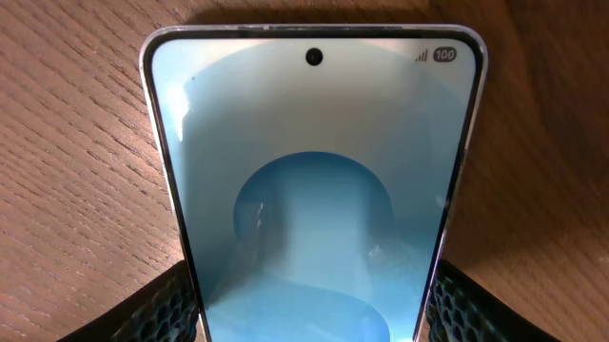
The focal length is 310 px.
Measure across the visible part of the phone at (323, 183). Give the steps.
Actual size ≈ 7.0 cm
Endpoints: (167, 183), (456, 183)
Apparent size = 456 - 167 = 289 px
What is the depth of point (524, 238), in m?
0.091
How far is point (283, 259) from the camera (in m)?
0.085
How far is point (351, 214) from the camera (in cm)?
7.8
